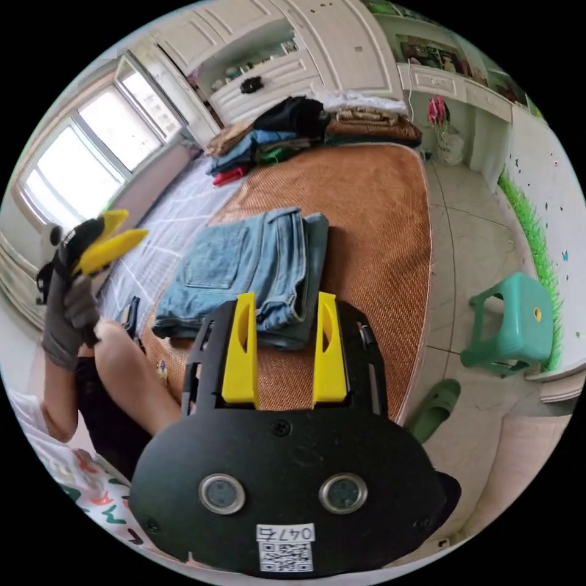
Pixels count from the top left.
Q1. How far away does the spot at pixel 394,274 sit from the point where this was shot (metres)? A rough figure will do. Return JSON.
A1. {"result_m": 0.25}

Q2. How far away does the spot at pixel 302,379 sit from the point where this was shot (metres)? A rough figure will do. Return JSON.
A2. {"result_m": 0.23}

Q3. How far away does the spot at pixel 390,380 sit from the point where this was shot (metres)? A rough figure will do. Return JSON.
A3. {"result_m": 0.20}

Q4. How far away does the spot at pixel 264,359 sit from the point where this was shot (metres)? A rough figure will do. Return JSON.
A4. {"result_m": 0.26}

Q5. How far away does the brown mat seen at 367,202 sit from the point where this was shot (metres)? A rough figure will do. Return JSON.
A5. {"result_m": 0.34}

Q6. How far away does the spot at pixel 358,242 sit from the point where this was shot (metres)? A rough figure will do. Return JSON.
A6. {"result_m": 0.30}

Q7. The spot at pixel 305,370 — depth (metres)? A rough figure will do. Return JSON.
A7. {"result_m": 0.24}

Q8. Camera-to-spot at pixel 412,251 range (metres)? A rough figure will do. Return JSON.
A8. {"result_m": 0.26}

